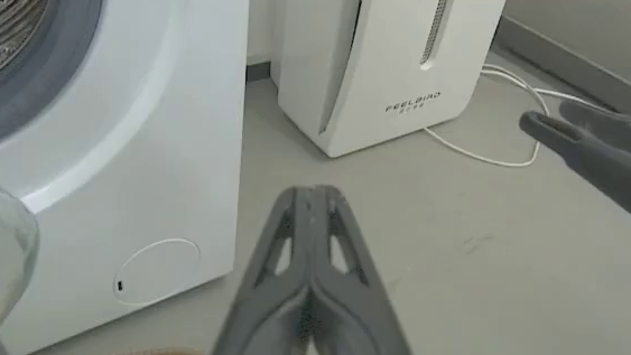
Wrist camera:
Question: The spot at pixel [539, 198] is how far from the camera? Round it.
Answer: About 1.05 m.

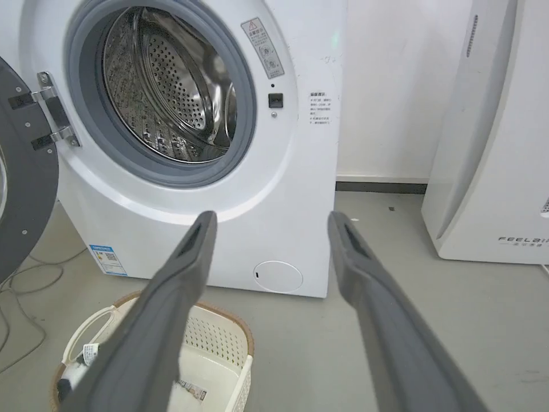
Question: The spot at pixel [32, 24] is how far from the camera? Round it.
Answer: About 0.42 m.

